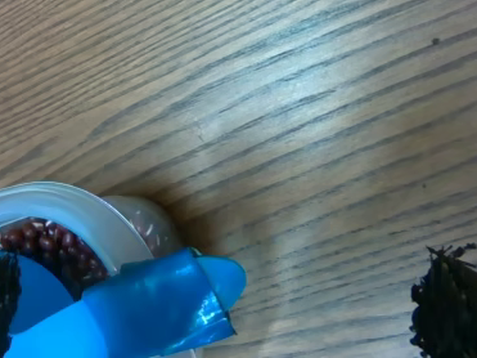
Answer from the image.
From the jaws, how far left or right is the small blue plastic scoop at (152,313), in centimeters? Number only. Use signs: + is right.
-1.9
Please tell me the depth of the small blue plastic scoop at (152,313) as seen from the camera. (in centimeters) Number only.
11.3
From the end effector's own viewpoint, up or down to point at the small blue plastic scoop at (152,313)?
down
